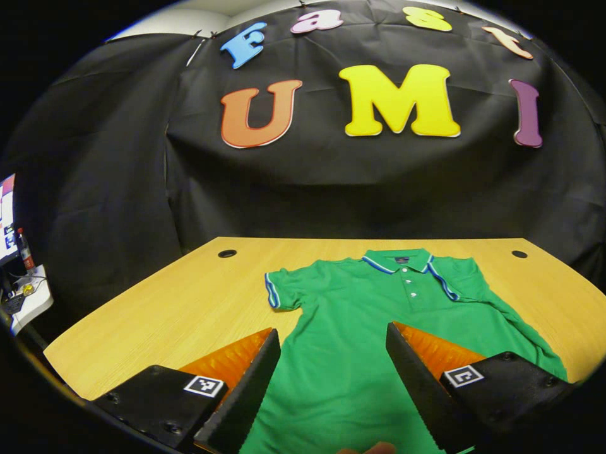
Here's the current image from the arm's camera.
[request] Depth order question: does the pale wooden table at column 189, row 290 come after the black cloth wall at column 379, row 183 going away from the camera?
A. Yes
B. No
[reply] B. No
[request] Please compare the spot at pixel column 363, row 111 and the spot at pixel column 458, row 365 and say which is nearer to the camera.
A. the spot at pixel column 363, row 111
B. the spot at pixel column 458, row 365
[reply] B. the spot at pixel column 458, row 365
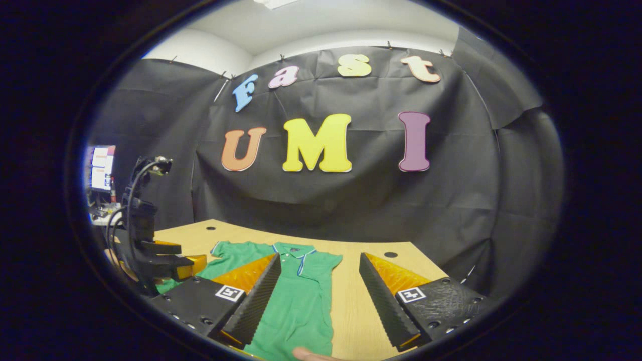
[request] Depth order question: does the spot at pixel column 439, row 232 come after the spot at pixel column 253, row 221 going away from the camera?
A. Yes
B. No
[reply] B. No
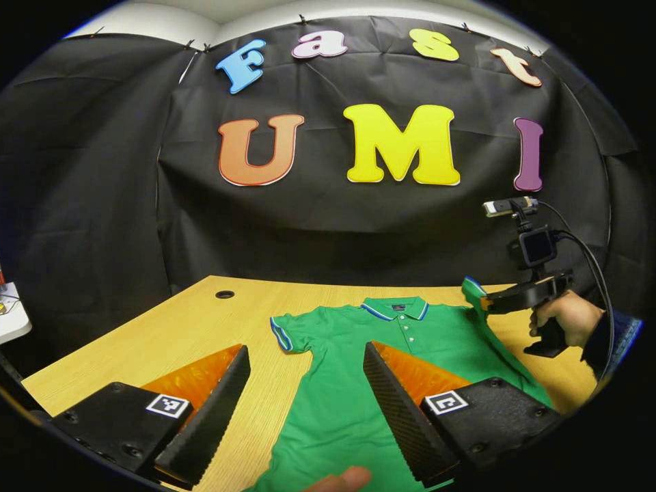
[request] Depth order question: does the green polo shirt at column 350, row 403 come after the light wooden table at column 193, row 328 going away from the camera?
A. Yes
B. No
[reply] B. No
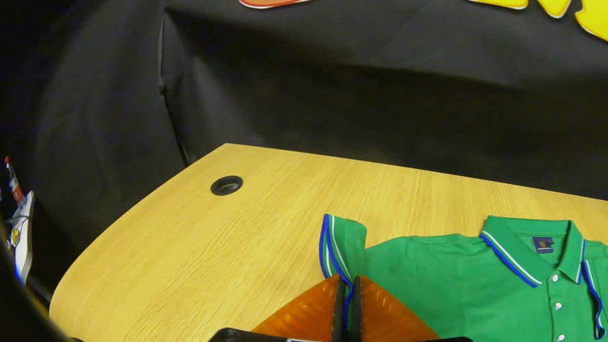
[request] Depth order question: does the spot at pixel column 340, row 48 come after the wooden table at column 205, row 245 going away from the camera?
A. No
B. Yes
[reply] B. Yes
